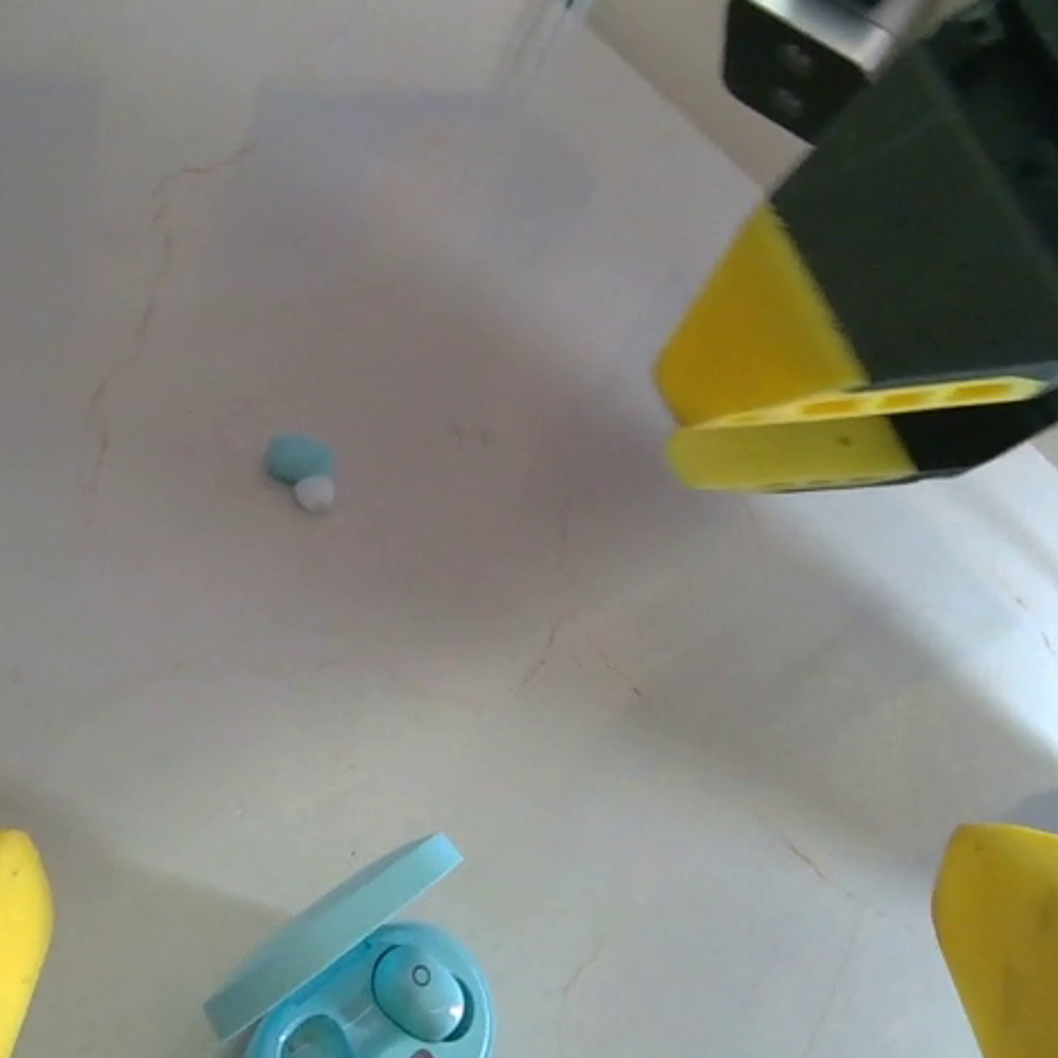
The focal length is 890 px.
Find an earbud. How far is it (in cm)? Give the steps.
Location: (415, 991)
Edges: (382, 956), (455, 1030)
Size in the image = sqrt((455 - 382)**2 + (1030 - 956)**2) = 104 px
True size ~ 2.2 cm
Depth = focal length * true size / size in the image = 890 * 2.2 / 104 = 18.8 cm
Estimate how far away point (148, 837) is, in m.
0.208
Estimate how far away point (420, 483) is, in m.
0.318
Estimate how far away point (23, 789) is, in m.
0.203
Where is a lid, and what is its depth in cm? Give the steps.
Location: (354, 907)
Edges: (212, 1020), (445, 837)
Size in the image = sqrt((445 - 212)**2 + (1020 - 837)**2) = 296 px
True size ~ 5.4 cm
Depth = focal length * true size / size in the image = 890 * 5.4 / 296 = 16.2 cm
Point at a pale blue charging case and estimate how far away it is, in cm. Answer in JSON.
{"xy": [325, 1036], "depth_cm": 18.3}
